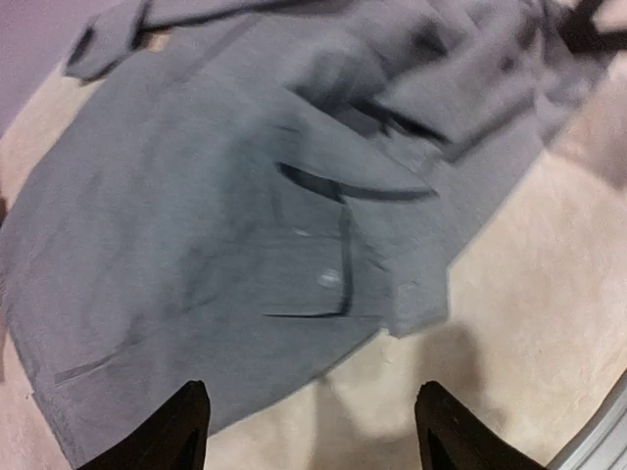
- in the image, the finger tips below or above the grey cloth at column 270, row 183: below
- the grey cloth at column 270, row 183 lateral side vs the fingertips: left
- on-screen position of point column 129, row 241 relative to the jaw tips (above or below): above
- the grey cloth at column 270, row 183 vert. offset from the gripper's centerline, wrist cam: up: 0.021 m
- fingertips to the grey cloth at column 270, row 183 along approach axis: 0.156 m
